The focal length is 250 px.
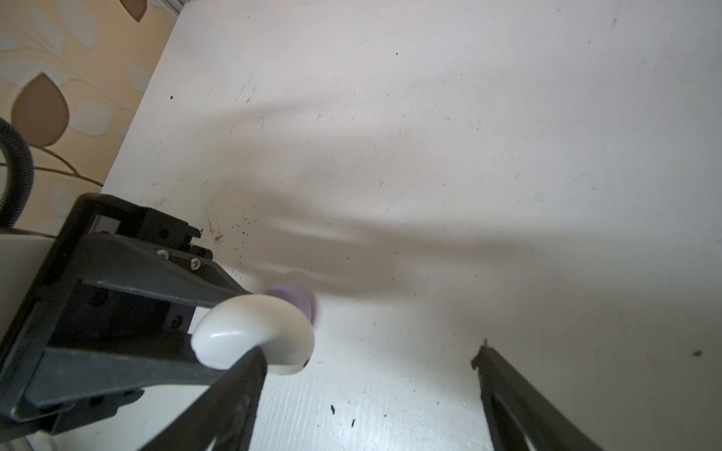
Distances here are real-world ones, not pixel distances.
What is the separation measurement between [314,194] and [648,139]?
225 millimetres

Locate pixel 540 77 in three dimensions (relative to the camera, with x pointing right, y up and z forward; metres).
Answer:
(0.119, 0.092, 0.176)

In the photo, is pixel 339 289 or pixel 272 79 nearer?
pixel 339 289

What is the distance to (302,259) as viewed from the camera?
0.21 m

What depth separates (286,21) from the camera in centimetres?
34.0

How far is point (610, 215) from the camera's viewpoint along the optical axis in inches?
5.46

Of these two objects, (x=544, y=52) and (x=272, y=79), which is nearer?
(x=544, y=52)

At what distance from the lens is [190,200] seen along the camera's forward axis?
31.0cm

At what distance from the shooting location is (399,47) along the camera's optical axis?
240 millimetres

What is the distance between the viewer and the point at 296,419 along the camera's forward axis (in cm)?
17.9

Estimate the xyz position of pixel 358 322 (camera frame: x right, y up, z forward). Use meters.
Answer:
(-0.008, -0.069, 0.180)

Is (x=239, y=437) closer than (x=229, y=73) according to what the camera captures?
Yes

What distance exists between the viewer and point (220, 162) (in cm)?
30.7

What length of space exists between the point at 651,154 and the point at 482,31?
144mm

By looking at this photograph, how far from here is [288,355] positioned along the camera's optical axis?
3.95 inches

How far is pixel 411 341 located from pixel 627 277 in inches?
4.68

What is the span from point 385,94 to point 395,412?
9.03 inches

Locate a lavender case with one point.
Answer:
(292, 299)
